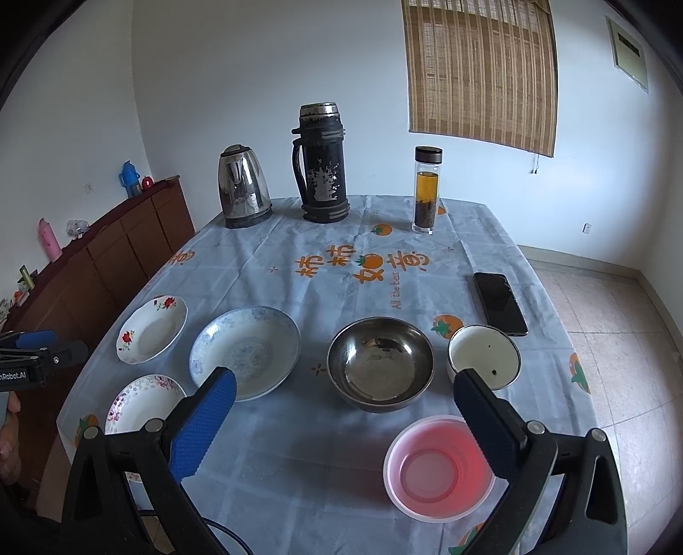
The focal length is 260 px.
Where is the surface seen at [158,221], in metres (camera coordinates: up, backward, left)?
(0.664, -1.910, 1.712)

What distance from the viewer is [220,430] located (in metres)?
0.283

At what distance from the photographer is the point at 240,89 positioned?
1481 millimetres

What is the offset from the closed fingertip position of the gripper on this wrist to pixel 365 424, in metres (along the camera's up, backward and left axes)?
(-0.123, -0.162, -0.025)

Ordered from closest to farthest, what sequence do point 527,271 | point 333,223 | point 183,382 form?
point 183,382, point 527,271, point 333,223

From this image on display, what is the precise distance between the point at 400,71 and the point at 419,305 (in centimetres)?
176.6

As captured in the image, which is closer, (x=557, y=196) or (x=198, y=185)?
(x=557, y=196)

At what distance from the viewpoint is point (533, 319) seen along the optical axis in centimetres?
39.0

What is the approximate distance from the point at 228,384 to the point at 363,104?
1956 mm

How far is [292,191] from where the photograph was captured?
2024mm

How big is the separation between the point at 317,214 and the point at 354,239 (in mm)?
149

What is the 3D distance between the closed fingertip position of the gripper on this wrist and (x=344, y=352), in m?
0.202

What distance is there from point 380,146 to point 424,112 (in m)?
0.419

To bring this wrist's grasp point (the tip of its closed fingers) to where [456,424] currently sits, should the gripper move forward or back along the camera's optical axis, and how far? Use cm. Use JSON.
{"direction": "forward", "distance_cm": 10.6}

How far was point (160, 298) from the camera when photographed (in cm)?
45.6

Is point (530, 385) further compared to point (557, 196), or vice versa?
point (557, 196)

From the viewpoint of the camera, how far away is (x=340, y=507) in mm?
213

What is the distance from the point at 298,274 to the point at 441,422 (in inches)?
15.48

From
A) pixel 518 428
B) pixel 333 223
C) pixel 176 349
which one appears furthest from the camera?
pixel 333 223

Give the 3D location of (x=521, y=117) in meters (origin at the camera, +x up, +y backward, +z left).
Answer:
(1.283, -1.247, -1.287)

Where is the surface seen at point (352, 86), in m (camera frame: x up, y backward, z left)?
(1.442, -1.409, -0.060)

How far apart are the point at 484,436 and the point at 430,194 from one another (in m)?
0.599

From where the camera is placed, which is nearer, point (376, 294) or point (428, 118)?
point (376, 294)

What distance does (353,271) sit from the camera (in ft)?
1.738

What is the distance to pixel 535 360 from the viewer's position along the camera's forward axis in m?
0.327

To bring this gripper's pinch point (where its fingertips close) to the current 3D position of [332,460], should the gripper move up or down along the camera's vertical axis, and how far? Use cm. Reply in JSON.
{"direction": "down", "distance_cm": 15.5}

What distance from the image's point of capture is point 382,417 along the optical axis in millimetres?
297
